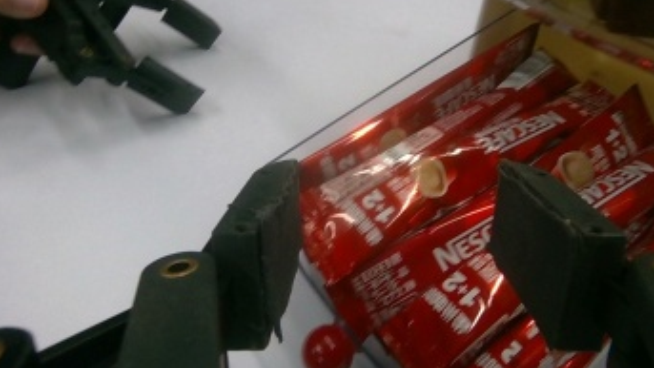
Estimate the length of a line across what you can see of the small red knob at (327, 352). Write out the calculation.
True size: about 1.6 cm
Edge pixels: (306, 363), (352, 340)
Size in the image = sqrt((352 - 306)^2 + (363 - 340)^2) = 51 px
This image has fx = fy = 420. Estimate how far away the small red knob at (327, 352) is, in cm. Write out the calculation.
Depth = focal length * true size / size in the image = 420 * 1.6 / 51 = 13.2 cm
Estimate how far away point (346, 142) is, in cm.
16.5
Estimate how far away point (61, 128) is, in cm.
25.9
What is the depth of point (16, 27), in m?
0.248
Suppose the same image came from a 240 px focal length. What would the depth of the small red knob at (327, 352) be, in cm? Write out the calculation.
Depth = focal length * true size / size in the image = 240 * 1.6 / 51 = 7.5 cm
